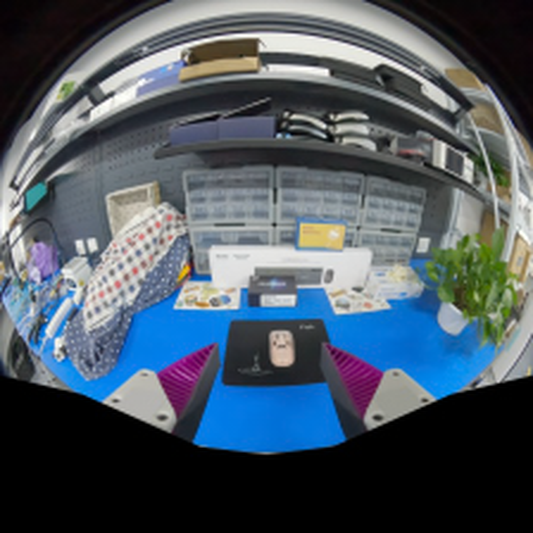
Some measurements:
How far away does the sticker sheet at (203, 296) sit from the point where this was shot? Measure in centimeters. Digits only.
66
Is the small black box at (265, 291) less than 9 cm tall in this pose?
yep
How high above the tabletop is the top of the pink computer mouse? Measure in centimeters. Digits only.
2
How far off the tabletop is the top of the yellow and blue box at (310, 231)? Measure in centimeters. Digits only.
24
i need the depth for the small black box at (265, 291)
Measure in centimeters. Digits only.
61
